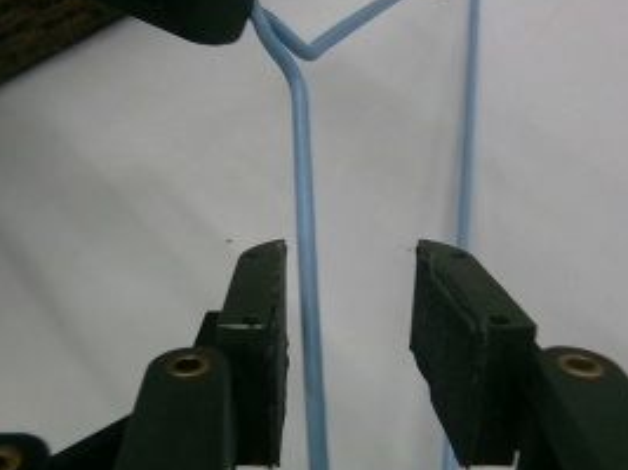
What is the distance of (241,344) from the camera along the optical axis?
74mm

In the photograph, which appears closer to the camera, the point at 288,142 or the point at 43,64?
the point at 288,142

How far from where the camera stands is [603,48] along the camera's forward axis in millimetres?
262

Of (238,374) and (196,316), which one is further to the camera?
(196,316)

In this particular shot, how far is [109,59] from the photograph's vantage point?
0.285 m

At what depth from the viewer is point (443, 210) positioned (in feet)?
0.710

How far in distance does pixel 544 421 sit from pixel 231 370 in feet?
0.142

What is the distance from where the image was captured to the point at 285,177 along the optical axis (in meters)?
0.232

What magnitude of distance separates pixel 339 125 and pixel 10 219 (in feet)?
0.518

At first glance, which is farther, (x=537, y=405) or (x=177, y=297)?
(x=177, y=297)

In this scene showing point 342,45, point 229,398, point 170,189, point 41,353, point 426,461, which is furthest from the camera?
point 342,45

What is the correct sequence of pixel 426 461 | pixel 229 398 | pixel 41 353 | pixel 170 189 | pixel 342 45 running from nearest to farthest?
1. pixel 229 398
2. pixel 426 461
3. pixel 41 353
4. pixel 170 189
5. pixel 342 45

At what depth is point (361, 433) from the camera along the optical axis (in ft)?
0.559

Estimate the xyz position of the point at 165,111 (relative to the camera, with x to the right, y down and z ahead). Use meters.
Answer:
(-0.075, -0.063, 0.260)

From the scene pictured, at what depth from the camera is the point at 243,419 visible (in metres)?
0.076

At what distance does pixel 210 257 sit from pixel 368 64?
0.133 meters

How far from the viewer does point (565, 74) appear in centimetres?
25.4

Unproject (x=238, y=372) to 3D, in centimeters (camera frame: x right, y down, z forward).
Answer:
(-1.1, 2.0, 7.5)

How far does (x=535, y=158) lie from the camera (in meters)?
0.228

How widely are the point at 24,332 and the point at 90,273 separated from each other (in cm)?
3.3

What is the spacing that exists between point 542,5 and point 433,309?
257mm

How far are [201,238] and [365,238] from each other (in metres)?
0.070

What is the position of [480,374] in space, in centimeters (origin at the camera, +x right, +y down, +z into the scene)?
(2.5, 2.1, 7.6)
